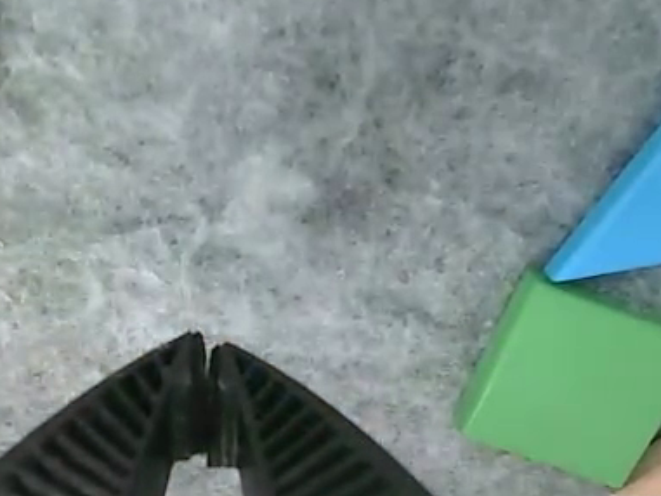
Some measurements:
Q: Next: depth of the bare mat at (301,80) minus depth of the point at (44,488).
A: Around 52 millimetres
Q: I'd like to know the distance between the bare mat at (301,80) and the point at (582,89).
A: Around 50 millimetres
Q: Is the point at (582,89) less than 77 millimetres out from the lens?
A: No
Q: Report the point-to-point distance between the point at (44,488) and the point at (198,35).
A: Around 82 millimetres
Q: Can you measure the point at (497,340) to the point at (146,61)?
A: Around 87 millimetres
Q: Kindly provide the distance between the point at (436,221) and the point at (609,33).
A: Around 44 millimetres
